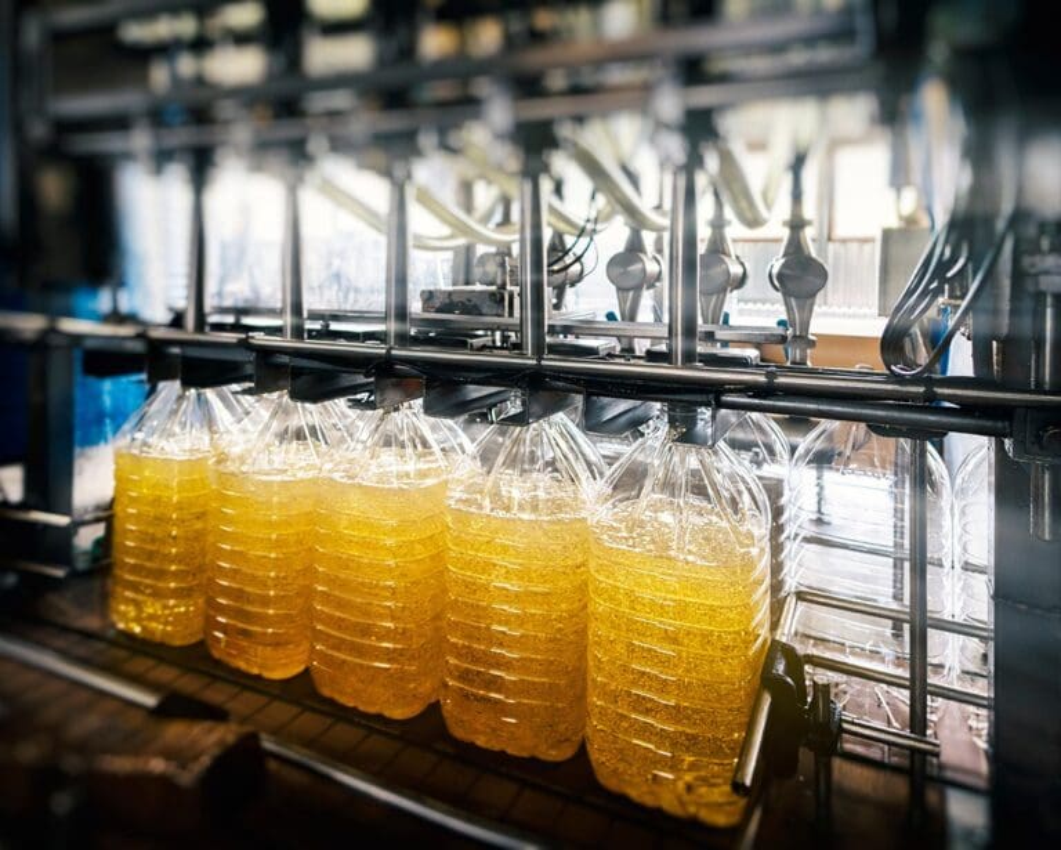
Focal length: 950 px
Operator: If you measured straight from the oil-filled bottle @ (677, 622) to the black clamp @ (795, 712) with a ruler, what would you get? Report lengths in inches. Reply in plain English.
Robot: Going straight from the oil-filled bottle @ (677, 622) to the black clamp @ (795, 712) covers 4.7 inches.
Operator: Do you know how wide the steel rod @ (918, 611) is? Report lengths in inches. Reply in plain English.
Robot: The steel rod @ (918, 611) has a width of 0.6 inches.
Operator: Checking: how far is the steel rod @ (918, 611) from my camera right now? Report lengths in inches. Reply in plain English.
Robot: Seen from the camera, the steel rod @ (918, 611) lies at a depth of 32.5 inches.
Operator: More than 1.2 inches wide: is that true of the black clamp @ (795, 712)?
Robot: Yes.
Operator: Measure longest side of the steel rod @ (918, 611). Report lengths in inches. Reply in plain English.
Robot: The longest visible dimension of the steel rod @ (918, 611) is 12.9 inches.
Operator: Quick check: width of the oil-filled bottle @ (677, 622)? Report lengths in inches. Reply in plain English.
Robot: The oil-filled bottle @ (677, 622) is approximately 6.1 inches in width.
